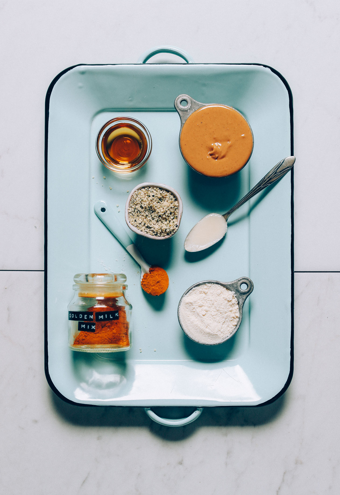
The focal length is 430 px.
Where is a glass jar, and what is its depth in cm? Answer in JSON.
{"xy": [100, 314], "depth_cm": 44.9}
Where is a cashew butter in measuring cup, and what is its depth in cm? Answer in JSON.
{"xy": [213, 137], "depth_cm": 46.3}
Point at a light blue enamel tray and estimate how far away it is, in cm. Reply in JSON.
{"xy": [199, 195], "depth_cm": 50.0}
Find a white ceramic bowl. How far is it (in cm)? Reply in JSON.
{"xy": [162, 187], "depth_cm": 47.1}
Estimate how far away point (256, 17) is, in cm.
51.5
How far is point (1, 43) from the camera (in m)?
0.51
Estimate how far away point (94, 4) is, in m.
0.51
